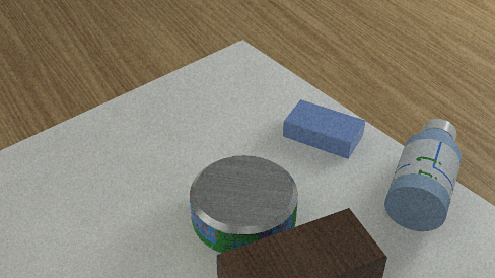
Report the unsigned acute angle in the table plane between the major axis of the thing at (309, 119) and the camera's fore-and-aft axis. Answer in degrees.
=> 62°
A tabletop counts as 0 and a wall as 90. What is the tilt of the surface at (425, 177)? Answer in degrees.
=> 2°
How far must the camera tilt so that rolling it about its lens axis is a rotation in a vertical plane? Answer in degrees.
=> 42°
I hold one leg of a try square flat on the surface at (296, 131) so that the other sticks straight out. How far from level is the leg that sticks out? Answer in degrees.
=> 1°
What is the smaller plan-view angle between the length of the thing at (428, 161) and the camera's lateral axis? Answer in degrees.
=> 67°
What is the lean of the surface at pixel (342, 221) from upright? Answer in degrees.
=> 90°
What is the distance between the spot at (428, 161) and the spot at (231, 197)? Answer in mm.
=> 157 mm
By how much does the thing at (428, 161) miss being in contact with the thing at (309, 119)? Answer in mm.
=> 44 mm
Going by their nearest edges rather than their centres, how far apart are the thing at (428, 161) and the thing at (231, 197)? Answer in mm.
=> 69 mm
